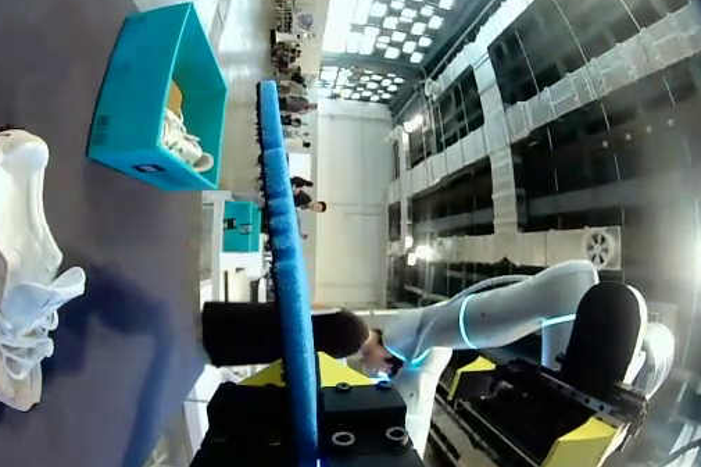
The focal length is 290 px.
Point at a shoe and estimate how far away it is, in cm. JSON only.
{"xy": [179, 141], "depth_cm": 53.0}
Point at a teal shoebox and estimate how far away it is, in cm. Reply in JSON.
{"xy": [161, 47], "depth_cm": 35.6}
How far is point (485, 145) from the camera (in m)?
5.87
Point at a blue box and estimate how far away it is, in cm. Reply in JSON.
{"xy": [240, 214], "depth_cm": 157.4}
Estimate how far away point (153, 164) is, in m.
0.44
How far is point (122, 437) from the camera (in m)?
0.39
